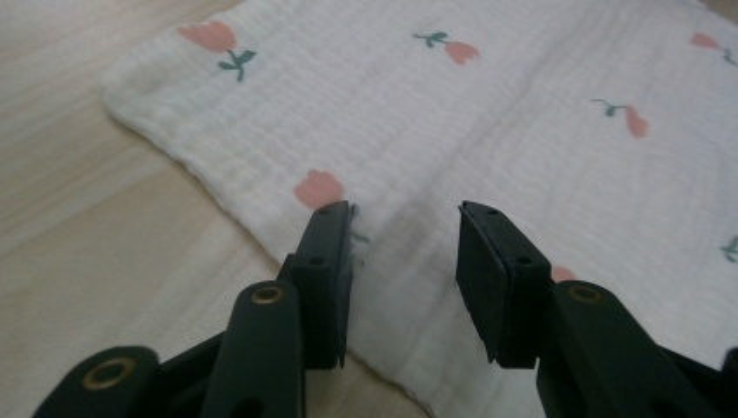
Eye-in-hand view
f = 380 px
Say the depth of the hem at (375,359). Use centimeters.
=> 10.5 cm
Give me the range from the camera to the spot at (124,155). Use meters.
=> 0.114 m
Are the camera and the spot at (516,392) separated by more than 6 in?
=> no
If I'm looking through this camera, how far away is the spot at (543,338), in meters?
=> 0.072 m
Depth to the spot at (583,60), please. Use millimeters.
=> 184 mm
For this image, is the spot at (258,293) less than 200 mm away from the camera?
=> yes
